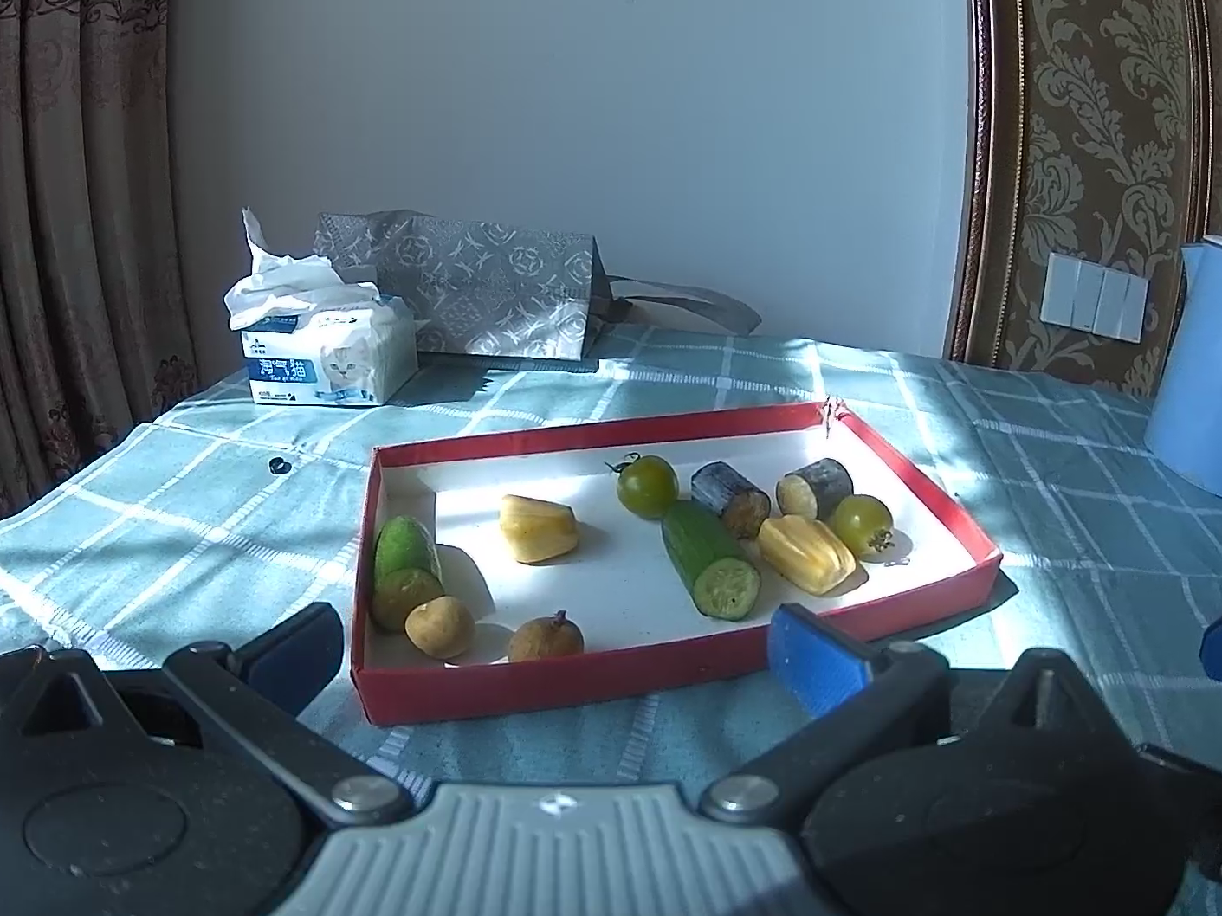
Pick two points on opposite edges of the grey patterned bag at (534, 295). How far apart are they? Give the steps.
Actual size ≈ 11.7 cm
Edges: (526, 358), (544, 231)
Size in pixels = √((544 - 526)² + (358 - 231)²) = 128 px
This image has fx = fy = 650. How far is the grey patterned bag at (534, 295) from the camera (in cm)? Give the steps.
Depth = focal length × actual size / size in pixels = 650 × 11.7 / 128 = 59.4 cm
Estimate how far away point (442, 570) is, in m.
0.327
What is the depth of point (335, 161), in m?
0.891
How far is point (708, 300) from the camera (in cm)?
65.5
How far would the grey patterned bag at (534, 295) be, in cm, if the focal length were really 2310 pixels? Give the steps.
Depth = focal length × actual size / size in pixels = 2310 × 11.7 / 128 = 211.1 cm
